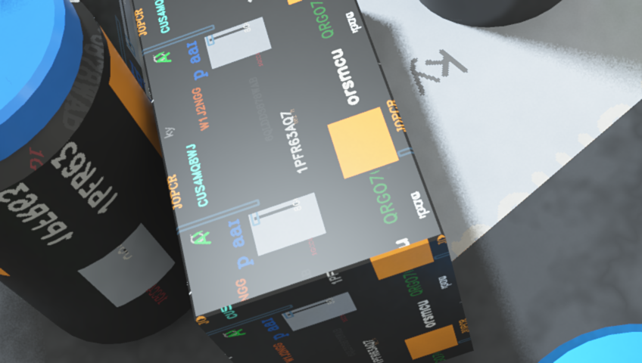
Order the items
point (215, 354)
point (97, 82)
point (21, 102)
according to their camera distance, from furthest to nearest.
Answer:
1. point (215, 354)
2. point (97, 82)
3. point (21, 102)

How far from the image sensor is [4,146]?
0.245 meters

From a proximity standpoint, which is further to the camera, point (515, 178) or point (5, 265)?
point (515, 178)

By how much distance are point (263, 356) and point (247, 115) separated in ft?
0.235

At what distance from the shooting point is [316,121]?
0.272m

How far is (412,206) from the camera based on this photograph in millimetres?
251

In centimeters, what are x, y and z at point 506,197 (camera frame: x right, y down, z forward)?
(6.8, 0.6, 34.8)

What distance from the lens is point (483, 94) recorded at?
37.2 centimetres

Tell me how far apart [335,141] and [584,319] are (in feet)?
0.379

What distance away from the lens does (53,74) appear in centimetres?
24.7

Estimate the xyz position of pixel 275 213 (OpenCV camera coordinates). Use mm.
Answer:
(-13, 9, 260)

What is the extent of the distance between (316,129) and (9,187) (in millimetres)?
85

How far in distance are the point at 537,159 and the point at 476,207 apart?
3.0 cm

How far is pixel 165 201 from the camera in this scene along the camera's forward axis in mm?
307

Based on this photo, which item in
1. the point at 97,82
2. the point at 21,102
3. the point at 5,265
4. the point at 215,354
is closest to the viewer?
the point at 21,102

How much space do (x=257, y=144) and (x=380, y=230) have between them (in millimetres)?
47

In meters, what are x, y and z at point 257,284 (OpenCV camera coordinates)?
(-0.017, 0.027, 0.250)

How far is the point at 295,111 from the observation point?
10.82 inches

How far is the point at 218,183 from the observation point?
0.269 meters

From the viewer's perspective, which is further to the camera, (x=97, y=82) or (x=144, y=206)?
(x=144, y=206)

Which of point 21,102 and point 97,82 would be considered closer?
point 21,102

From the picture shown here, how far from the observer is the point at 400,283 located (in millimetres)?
262

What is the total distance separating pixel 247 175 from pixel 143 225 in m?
0.051
